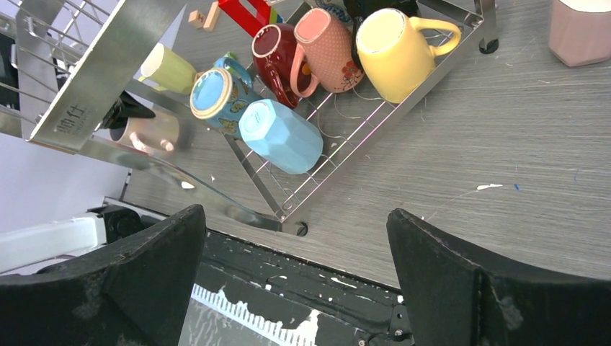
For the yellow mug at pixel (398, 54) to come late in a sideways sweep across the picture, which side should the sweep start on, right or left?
left
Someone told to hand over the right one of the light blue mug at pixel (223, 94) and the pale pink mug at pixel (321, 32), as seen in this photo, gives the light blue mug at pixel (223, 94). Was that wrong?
yes
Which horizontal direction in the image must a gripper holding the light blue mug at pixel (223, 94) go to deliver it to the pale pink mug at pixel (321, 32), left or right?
right
